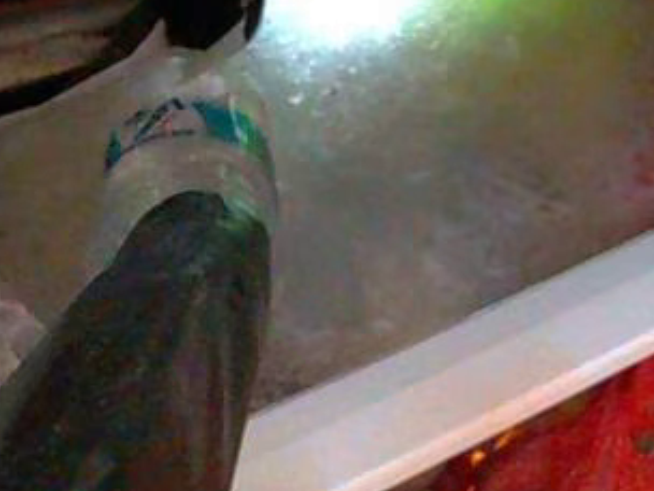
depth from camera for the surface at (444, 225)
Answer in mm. 310 mm
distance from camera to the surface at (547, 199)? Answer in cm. 30.9 cm
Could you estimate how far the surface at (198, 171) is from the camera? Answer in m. 0.250 m
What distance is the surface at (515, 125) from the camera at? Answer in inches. 13.4 in
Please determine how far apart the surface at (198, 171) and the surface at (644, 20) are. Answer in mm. 231 mm
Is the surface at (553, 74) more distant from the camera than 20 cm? yes
